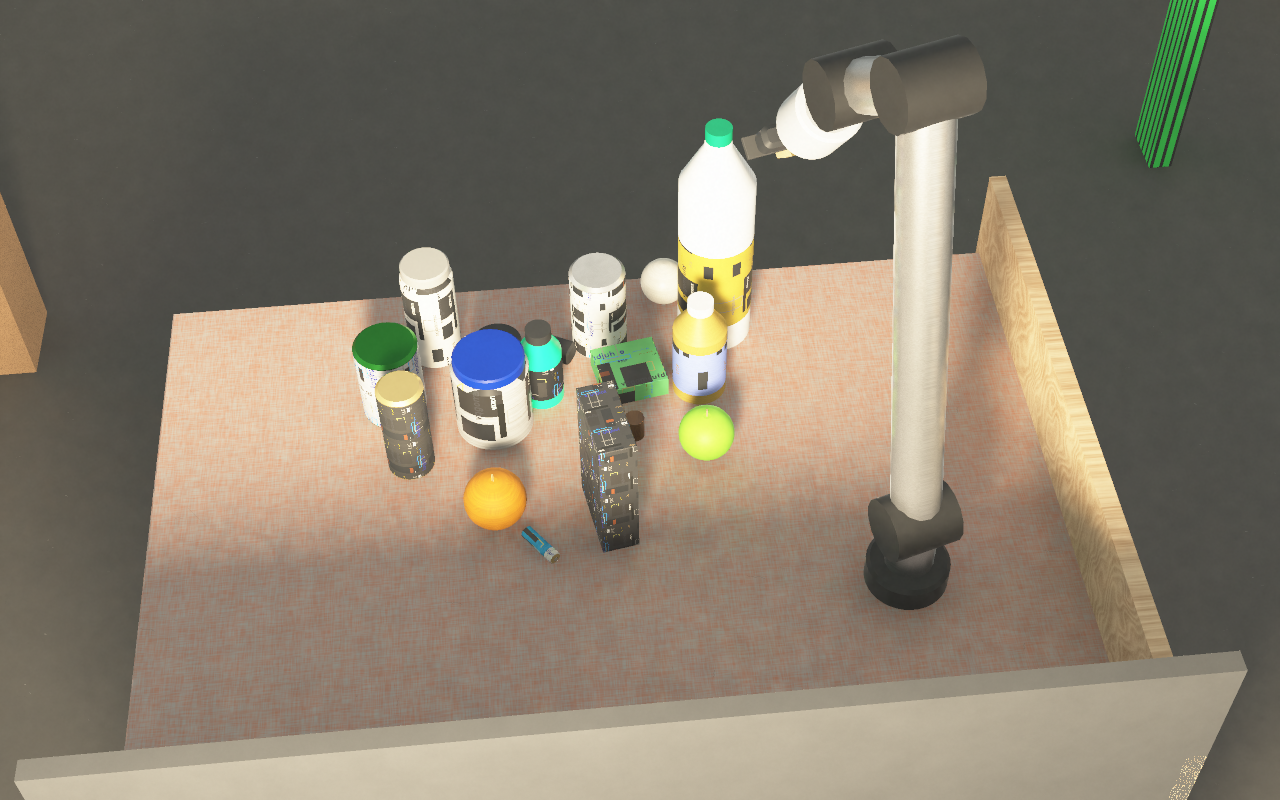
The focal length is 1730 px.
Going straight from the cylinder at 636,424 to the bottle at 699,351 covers 0.1 m.
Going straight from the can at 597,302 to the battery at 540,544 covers 0.3 m.
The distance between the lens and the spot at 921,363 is 1.6 m.
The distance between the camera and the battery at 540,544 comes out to 1.9 m.
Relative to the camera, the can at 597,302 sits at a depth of 2.0 m.
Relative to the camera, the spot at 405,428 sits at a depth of 1.9 m.
